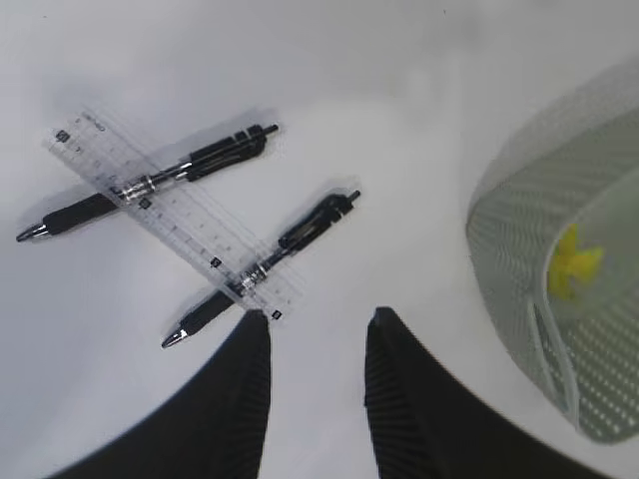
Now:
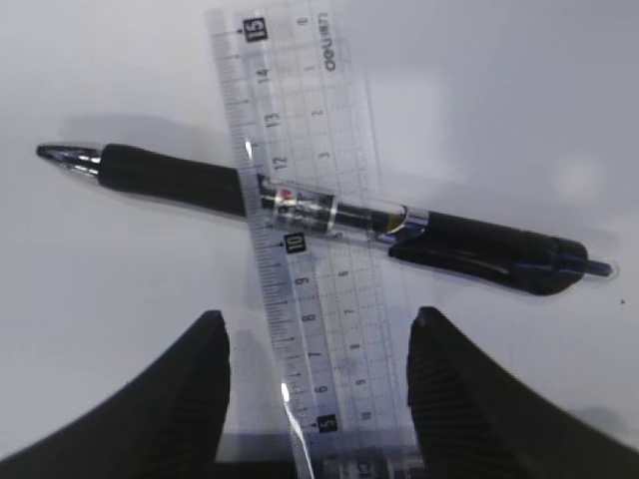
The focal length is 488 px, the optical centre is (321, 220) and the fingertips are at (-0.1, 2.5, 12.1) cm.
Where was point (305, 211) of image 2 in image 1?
[138, 189]
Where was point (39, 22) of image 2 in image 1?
out of view
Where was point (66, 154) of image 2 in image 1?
[27, 234]
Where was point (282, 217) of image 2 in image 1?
[131, 197]
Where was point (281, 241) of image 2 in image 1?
[139, 207]
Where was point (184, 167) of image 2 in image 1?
[78, 204]
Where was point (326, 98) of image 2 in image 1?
[111, 141]
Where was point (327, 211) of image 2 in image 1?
[147, 182]
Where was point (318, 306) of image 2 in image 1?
[174, 220]
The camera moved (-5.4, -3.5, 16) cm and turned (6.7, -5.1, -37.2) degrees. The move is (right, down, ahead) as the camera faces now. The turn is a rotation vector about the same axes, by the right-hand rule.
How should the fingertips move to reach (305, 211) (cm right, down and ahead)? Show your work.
In image 1: (138, 189)
Lens distortion: small
With the camera's turn undone = (138, 189) rotated by (-6.7, 5.1, 37.2) degrees = (221, 155)
Disparity in x = 221 − 305 = -84 px
Pixels from centre = 221 − 321 = -100 px
Depth = (focal length × move right − pixels from centre × move ahead) / disparity = (488 × (-5.4) − (-100) × 16) / (-84) = (-2635.2 − (-1600)) / (-84) = -1035.2 / (-84) = 12.3 cm
Right of the camera = (x − centre x) × depth / focal length = (305 − 321) × 12.3 / 488 = -0.4 cm
Down from the camera = (y − centre y) × depth / focal length = (211 − 220) × 12.3 / 488 = -0.2 cm
From the fingertips = (right, down, depth) − fingertips = (-0.4, -0.2, 12.3) − (-0.1, 2.5, 12.1) = (-0.3, -2.7, 0.2) cm
Between the fingers? no
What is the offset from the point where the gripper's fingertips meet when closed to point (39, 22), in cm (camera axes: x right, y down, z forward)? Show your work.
In image 1: out of view, so can't triangulate
Depth ≈ 11.9 cm
Right of the camera = (x − centre x) × depth / focal length = (39 − 321) × 11.9 / 488 = -6.9 cm
Down from the camera = (y − centre y) × depth / focal length = (22 − 220) × 11.9 / 488 = -4.8 cm
From the fingertips = (right, down, depth) − fingertips = (-6.9, -4.8, 11.9) − (-0.1, 2.5, 12.1) = (-6.8, -7.3, -0.2) cm
Between the fingers? no
